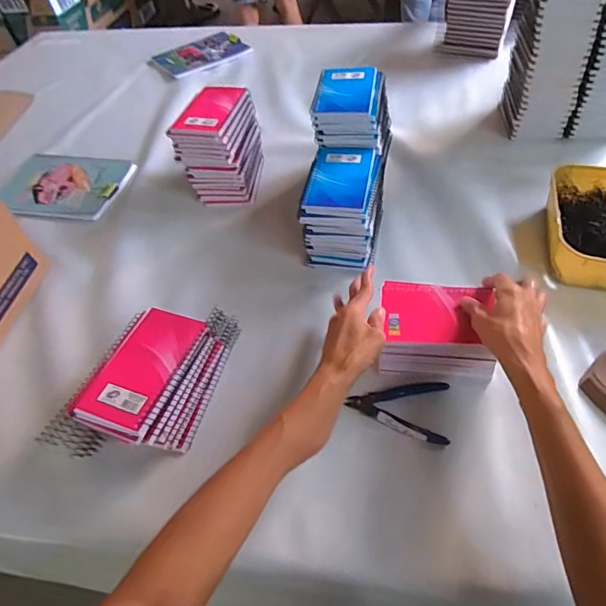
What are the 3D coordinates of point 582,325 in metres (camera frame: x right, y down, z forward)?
(0.351, 0.027, 0.525)

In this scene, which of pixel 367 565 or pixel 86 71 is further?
pixel 86 71

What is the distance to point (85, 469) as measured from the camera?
0.512 metres

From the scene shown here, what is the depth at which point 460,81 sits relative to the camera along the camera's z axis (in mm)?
926

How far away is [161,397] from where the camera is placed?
1.543 ft

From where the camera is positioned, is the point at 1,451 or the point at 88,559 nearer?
the point at 88,559

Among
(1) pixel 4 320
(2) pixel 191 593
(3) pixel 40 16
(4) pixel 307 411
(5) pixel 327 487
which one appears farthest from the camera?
(3) pixel 40 16

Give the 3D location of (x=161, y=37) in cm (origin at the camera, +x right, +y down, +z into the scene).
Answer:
(-40.2, -76.6, 122.7)

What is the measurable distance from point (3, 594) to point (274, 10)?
279.4 cm

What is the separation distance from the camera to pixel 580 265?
1.729 feet

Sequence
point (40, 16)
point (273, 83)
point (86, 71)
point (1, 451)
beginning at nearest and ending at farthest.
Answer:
1. point (1, 451)
2. point (273, 83)
3. point (86, 71)
4. point (40, 16)

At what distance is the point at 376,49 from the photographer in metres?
1.070

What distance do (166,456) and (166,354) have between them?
0.361 ft

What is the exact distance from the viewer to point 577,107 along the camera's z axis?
70.7cm

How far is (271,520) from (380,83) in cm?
59.9

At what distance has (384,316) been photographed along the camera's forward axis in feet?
1.628

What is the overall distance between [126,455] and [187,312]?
8.31 inches

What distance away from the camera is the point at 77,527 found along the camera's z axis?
0.486m

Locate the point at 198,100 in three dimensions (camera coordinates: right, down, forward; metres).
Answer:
(-0.172, -0.338, 0.715)

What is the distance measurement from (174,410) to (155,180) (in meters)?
0.473

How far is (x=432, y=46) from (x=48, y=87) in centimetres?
105.8

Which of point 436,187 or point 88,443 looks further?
point 436,187

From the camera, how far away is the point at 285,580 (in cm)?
45.0
